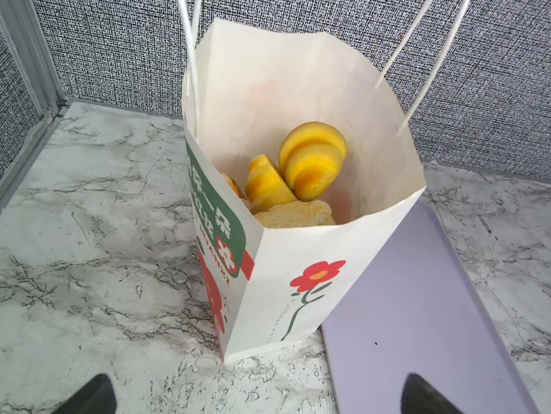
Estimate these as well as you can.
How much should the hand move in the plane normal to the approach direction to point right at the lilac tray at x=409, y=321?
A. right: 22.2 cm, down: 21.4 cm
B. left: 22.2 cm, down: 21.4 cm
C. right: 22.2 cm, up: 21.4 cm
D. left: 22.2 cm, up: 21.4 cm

A.

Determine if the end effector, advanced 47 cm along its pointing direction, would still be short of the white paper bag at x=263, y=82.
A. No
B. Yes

A.

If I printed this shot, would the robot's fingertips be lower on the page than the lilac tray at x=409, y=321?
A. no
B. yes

B.

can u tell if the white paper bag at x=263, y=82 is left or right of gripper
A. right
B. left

A.

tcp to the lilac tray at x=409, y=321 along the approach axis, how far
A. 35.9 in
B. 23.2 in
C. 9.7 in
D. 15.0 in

C.

